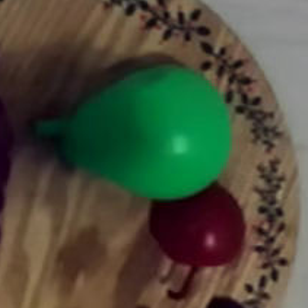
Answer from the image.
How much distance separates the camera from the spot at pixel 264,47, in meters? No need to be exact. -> 0.32m.
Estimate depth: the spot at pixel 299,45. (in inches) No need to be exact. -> 13in.
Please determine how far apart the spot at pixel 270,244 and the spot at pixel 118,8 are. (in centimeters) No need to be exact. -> 16cm.
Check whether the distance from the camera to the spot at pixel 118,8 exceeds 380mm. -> No.
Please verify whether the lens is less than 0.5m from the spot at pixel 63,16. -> Yes.
